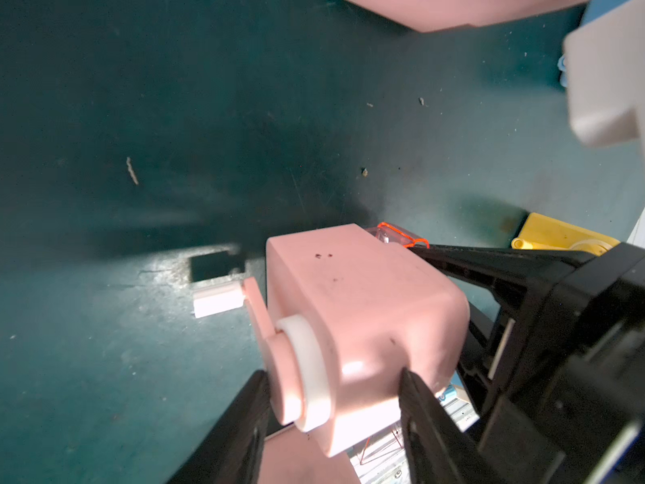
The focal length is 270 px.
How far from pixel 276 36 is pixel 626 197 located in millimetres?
537

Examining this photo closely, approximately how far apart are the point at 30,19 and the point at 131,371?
4.82 inches

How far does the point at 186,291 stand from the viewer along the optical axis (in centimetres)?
12.5

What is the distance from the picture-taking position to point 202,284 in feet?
0.418

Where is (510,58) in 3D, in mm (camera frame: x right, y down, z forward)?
(119, -108, 162)

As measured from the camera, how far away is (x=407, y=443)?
0.086 meters

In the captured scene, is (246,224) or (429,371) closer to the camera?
(429,371)

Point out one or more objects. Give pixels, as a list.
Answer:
- tray (392, 237)

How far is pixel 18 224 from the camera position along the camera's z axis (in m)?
0.091

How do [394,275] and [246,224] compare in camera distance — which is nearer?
[394,275]

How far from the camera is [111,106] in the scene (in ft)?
0.297

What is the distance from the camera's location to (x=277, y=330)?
9.4 centimetres

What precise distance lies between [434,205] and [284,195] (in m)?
0.108

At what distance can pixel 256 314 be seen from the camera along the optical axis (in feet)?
0.340

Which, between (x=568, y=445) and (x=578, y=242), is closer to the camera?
(x=568, y=445)

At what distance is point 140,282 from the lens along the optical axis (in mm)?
115

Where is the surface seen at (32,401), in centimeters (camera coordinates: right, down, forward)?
(-11.4, 5.9, 11.4)

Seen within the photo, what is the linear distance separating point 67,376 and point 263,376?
88 mm
